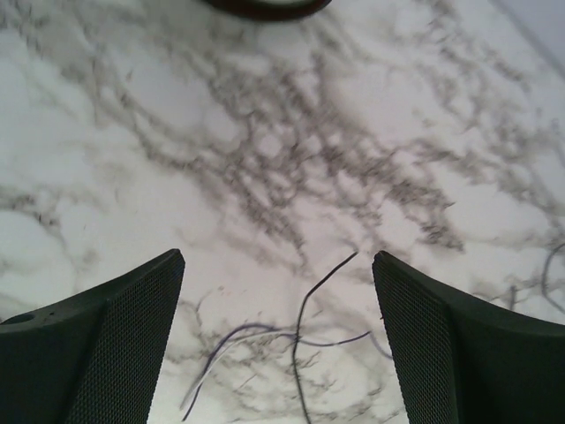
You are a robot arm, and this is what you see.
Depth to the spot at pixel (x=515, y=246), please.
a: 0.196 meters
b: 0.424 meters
b: 0.424 meters
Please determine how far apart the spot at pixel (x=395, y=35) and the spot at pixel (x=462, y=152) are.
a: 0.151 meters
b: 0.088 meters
a: 0.151 meters
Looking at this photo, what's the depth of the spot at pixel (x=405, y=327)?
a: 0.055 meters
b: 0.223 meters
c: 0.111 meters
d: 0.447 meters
c: 0.111 meters
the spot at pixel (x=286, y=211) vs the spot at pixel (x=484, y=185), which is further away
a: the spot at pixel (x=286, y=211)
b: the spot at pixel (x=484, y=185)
b: the spot at pixel (x=484, y=185)
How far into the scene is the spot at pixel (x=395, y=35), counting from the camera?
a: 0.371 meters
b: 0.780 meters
a: 0.371 meters
